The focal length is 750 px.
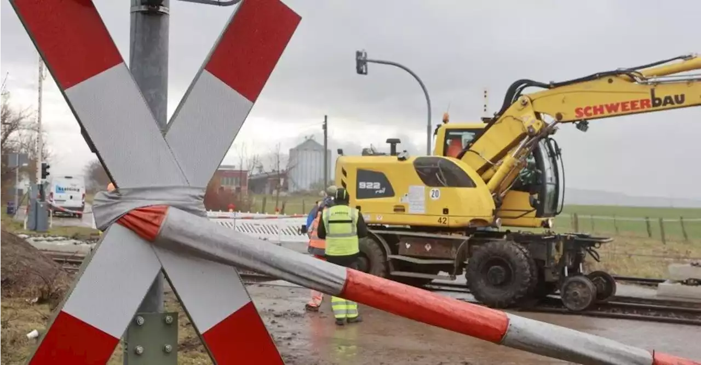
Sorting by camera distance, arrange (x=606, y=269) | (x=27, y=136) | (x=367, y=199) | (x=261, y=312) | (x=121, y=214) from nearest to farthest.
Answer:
(x=121, y=214) → (x=261, y=312) → (x=367, y=199) → (x=606, y=269) → (x=27, y=136)

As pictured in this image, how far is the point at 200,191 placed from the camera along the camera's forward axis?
2.04 m

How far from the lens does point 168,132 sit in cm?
200

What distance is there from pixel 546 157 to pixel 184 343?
327 inches

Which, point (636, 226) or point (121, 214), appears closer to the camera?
point (121, 214)

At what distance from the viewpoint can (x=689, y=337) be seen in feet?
33.4

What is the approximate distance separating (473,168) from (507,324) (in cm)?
1130

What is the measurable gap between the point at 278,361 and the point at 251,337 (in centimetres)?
11

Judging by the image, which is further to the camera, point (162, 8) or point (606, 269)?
point (606, 269)

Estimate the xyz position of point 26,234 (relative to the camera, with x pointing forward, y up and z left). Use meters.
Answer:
(24.16, -1.66, 10.41)

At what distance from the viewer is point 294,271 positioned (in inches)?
80.4

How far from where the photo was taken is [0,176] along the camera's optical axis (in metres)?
17.1

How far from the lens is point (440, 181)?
13.1 metres

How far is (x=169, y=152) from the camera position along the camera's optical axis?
199 cm

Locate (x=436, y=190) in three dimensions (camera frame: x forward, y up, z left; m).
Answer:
(13.20, -0.14, -1.50)

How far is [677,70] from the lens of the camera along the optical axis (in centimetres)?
1177

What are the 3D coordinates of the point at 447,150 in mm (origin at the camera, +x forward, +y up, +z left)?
(13969, 584, -1793)

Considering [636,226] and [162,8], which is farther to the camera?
[636,226]

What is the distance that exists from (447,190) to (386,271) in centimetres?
183

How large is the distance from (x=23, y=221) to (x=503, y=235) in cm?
2274

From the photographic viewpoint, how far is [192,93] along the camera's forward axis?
2004mm

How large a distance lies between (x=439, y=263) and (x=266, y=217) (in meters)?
11.4

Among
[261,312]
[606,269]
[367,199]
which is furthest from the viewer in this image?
[606,269]
